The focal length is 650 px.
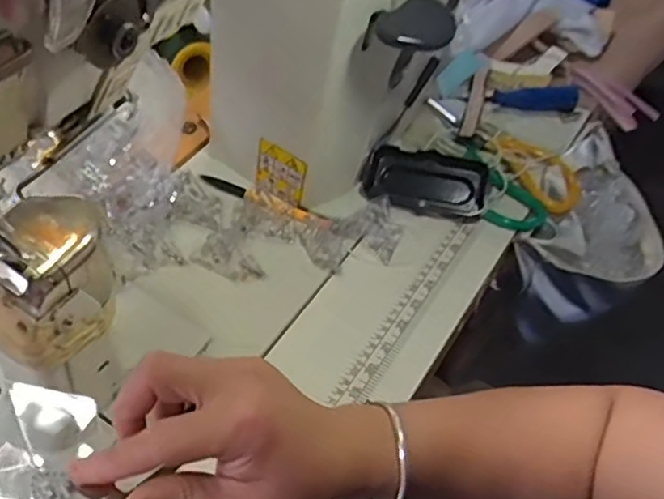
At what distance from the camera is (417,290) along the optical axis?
1.815ft

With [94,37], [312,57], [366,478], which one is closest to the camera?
[94,37]

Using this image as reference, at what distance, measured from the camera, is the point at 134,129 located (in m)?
0.619

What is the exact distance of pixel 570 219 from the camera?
61.3cm

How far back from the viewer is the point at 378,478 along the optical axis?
1.040 ft

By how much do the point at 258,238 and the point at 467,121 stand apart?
279mm

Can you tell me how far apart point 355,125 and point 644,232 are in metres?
0.323

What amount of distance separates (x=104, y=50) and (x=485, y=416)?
266 mm

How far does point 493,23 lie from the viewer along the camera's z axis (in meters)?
0.782

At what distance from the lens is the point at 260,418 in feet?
0.909

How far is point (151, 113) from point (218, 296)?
212 millimetres

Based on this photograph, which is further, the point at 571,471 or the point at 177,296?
the point at 177,296

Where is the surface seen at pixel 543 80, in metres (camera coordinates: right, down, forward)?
(0.232, -0.185, 0.742)

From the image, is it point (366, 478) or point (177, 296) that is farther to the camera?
point (177, 296)

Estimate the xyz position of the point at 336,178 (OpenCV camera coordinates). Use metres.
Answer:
(0.004, -0.064, 0.596)

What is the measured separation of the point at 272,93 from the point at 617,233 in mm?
371

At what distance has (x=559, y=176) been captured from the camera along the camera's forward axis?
0.636 meters

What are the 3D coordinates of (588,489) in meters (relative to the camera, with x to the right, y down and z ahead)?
(0.140, 0.131, 0.354)

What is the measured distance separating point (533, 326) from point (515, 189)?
149 millimetres

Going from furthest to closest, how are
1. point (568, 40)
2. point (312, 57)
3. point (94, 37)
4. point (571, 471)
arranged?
point (568, 40), point (312, 57), point (571, 471), point (94, 37)

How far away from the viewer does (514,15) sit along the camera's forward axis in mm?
789

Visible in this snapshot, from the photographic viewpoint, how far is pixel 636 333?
1408 mm

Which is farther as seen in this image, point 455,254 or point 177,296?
point 455,254
